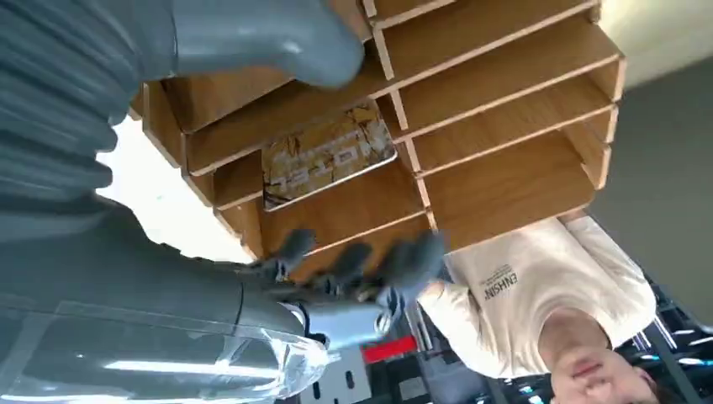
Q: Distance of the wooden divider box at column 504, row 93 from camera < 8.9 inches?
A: yes
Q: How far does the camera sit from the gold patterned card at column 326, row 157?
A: about 14.2 centimeters
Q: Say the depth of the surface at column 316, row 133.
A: about 15.1 centimeters
